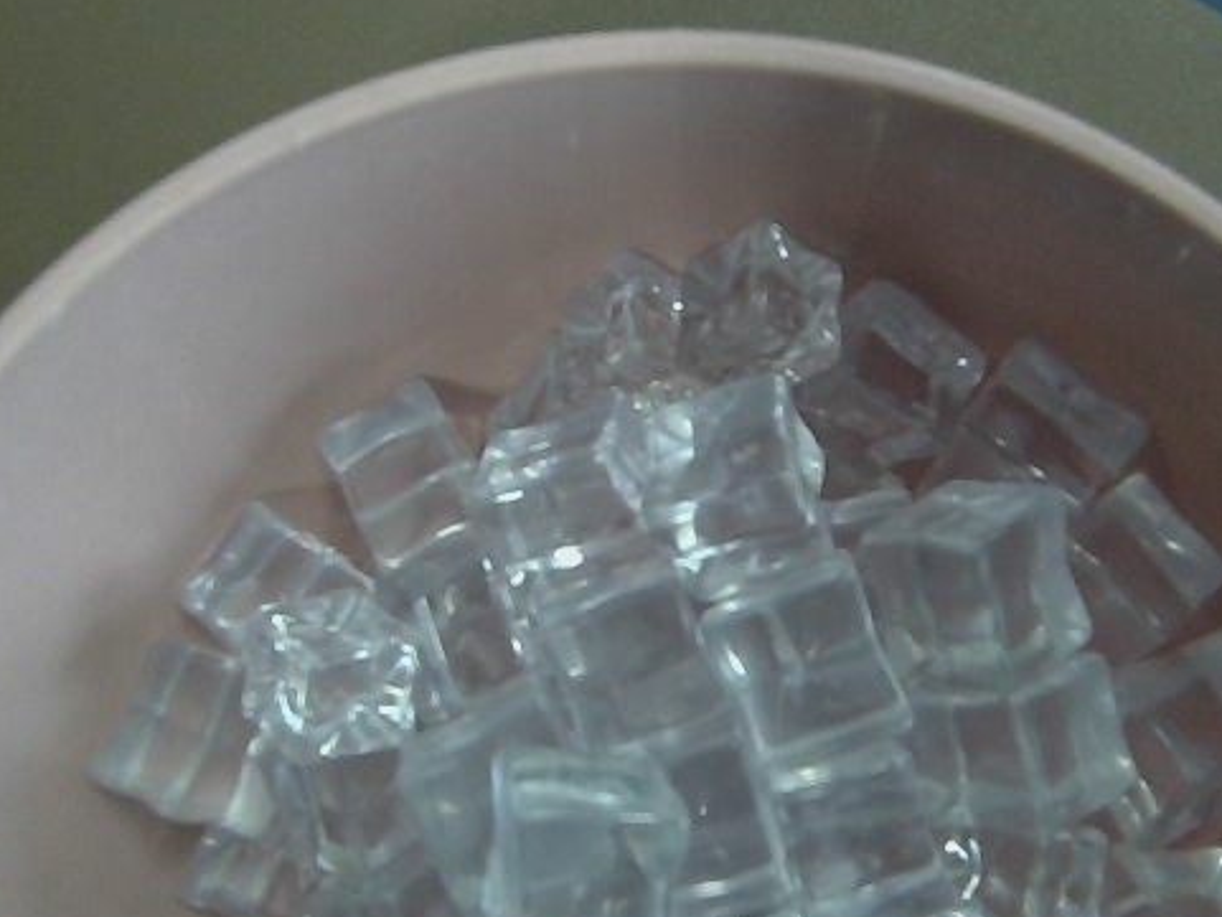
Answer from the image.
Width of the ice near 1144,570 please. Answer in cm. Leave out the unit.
2.2
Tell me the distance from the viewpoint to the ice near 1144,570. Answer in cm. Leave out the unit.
17.0
